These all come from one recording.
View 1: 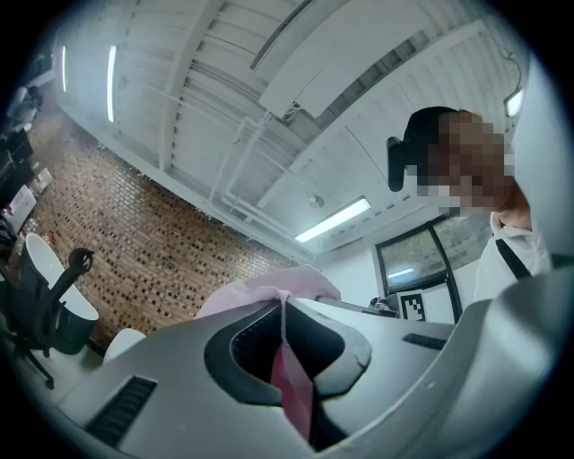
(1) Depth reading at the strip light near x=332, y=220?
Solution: 5.5 ft
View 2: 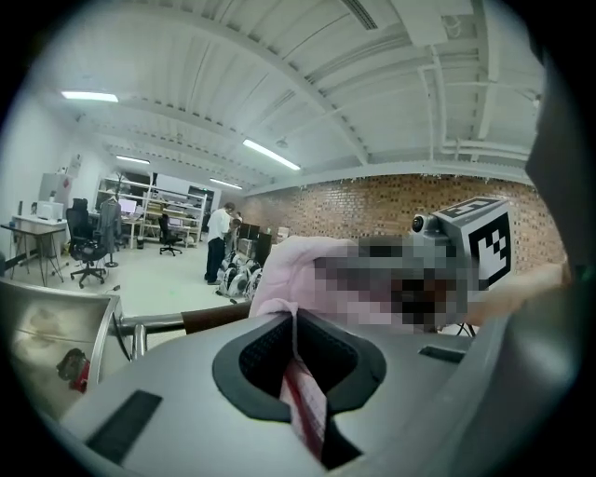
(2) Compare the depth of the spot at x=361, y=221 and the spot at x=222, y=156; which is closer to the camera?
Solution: the spot at x=361, y=221
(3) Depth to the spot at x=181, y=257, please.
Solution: 9.9 ft
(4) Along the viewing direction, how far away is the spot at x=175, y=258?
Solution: 9.4 ft
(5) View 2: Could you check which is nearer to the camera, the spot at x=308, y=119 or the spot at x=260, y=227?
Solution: the spot at x=308, y=119
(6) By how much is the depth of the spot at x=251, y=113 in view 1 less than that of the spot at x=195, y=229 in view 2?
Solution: 10.1 ft
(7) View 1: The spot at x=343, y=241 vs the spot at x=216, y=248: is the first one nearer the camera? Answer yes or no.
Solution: no
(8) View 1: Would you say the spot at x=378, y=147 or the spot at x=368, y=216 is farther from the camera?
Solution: the spot at x=368, y=216
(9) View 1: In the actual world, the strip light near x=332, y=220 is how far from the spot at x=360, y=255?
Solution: 3.2 ft
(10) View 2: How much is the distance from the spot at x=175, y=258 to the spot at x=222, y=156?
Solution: 9.7 ft
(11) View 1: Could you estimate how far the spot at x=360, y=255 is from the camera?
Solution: 7.0 ft
